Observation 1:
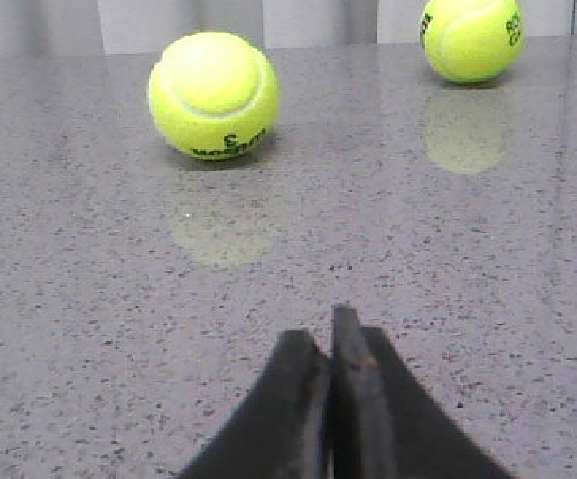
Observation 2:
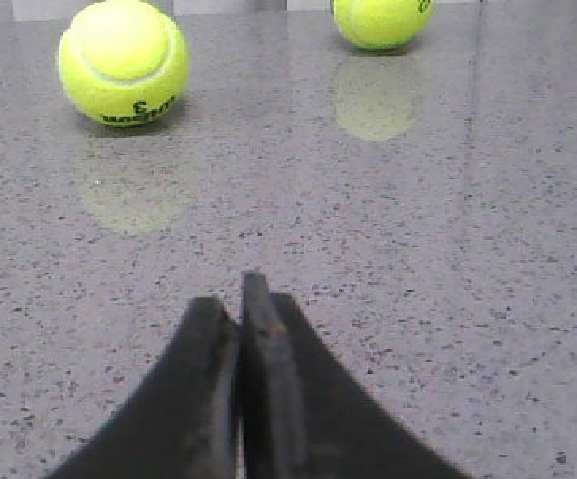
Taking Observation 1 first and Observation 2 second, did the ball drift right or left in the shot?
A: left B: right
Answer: A: left
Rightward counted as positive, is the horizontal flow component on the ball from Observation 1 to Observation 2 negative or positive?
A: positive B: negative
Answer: B: negative
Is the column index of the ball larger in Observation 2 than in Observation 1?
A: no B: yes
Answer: A: no
